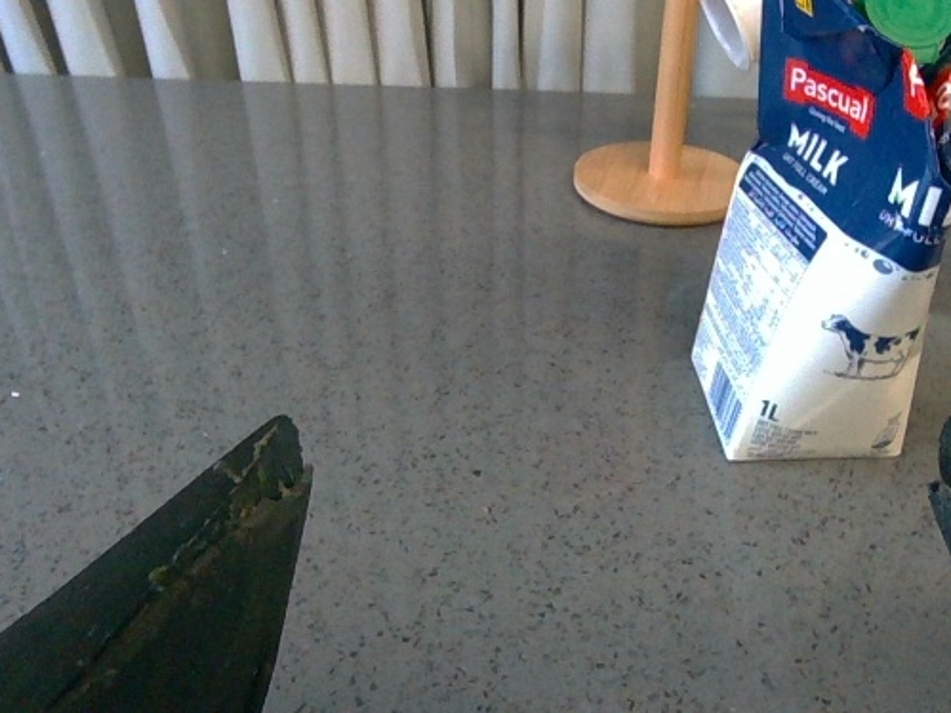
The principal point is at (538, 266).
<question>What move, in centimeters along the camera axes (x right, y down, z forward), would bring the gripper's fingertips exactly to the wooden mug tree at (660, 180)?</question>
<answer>(7.5, -8.2, 42.8)</answer>
